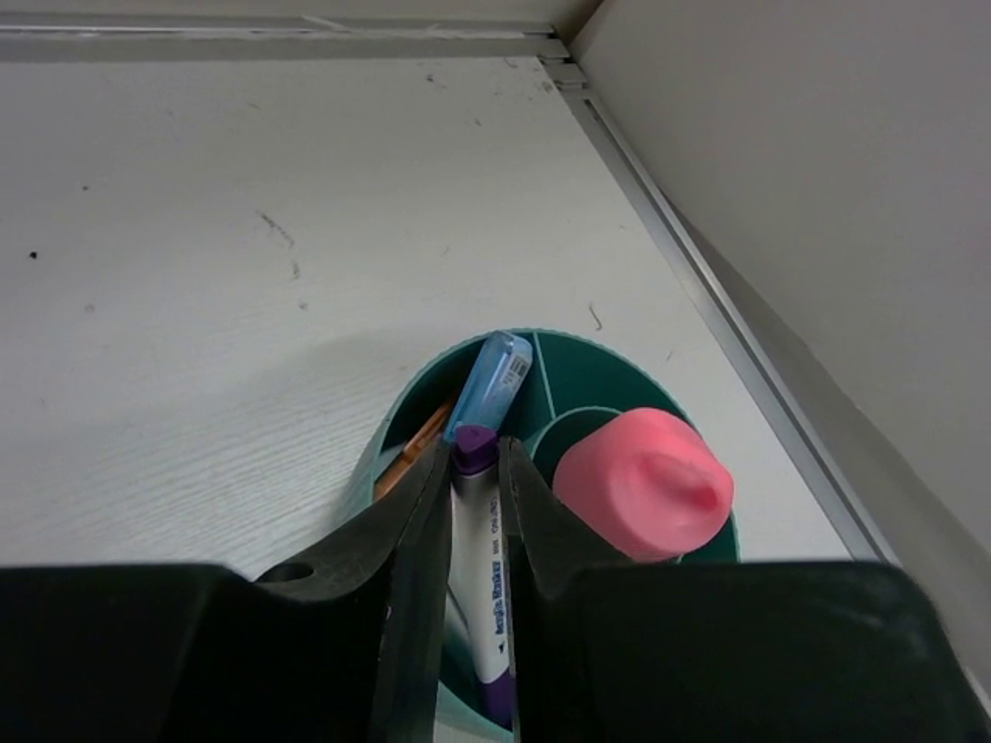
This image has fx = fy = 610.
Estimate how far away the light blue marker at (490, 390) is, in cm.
22.9
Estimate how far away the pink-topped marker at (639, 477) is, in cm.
16.2
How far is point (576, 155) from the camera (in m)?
0.459
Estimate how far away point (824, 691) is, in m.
0.029
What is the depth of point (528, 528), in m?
0.091
